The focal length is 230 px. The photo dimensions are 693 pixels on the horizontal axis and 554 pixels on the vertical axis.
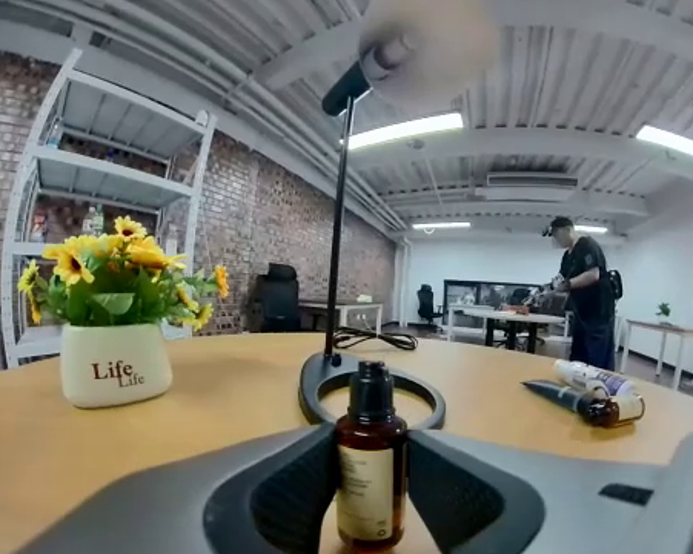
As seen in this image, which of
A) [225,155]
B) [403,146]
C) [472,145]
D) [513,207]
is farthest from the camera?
[513,207]

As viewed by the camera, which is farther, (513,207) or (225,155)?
(513,207)

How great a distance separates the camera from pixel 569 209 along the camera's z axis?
11.387 ft

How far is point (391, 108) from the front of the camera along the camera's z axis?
94.81 inches

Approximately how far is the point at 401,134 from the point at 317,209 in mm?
1724

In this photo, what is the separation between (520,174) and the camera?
2.846 m

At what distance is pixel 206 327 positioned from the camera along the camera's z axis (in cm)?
192.7

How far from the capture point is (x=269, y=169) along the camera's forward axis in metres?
2.628

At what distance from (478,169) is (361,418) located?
4.223 metres

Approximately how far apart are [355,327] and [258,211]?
111.75 inches

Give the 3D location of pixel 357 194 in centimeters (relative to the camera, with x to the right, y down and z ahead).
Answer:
(17.3, -142.9, 392.9)

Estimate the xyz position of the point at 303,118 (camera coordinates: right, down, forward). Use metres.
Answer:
(-0.559, -2.007, 2.693)

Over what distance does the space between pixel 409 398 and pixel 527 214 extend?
6.041 m

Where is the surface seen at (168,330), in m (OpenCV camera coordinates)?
(-1.132, 0.304, 1.254)

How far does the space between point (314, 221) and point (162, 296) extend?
129.05 inches

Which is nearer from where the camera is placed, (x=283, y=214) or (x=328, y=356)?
(x=328, y=356)

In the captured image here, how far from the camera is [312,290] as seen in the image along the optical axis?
331.0cm

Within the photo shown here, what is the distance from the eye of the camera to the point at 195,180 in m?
1.294

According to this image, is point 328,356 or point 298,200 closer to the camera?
point 328,356

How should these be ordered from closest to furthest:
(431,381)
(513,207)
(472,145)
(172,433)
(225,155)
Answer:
(172,433), (431,381), (225,155), (472,145), (513,207)

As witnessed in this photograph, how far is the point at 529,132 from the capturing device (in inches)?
82.53

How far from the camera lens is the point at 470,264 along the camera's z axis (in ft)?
16.686

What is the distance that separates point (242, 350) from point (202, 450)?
286 millimetres
